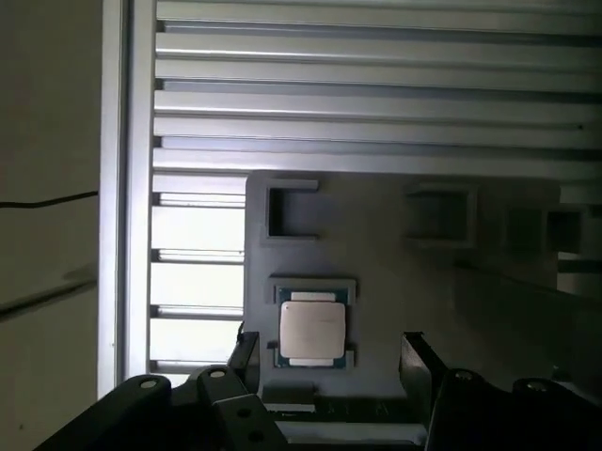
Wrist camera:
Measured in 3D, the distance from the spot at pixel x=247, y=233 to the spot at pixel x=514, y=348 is 203 mm.
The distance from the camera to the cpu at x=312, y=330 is 241 mm.
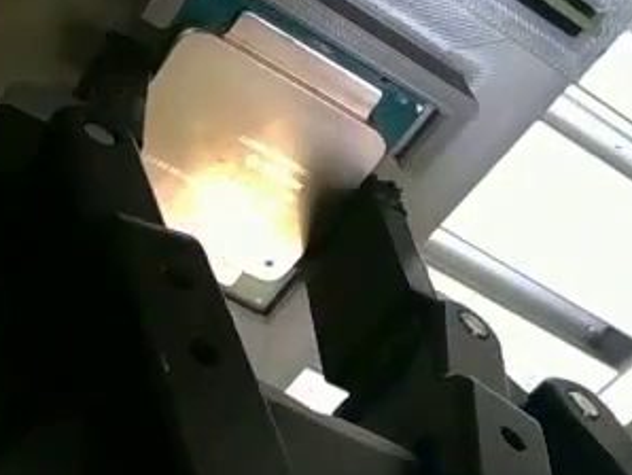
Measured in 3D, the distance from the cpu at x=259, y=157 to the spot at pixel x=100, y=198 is 52 mm.
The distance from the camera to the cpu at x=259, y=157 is 146 mm.
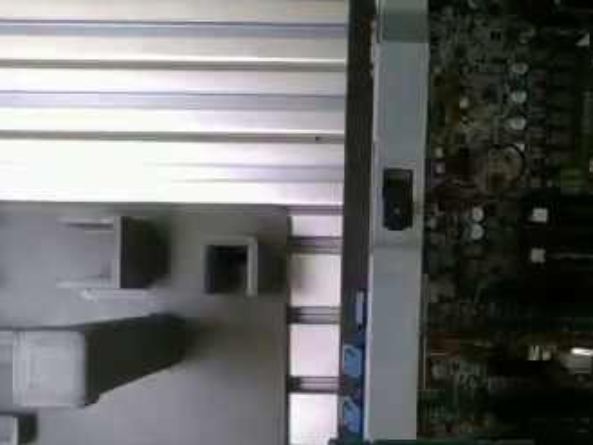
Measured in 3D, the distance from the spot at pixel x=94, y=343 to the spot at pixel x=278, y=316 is 139 mm.
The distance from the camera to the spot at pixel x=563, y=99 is 369 mm.
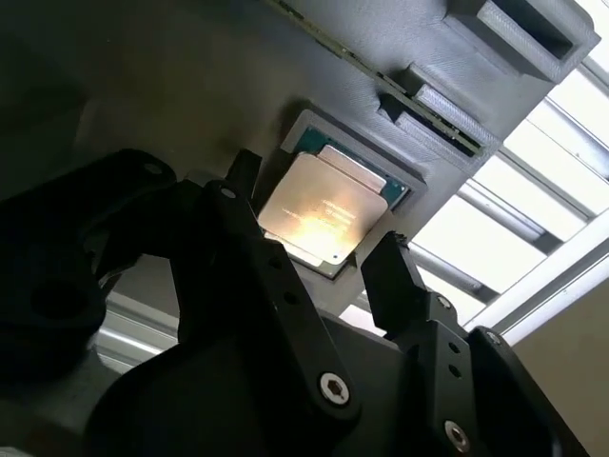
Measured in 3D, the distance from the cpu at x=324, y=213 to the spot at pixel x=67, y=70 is 108 mm.
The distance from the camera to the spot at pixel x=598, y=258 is 186 mm.
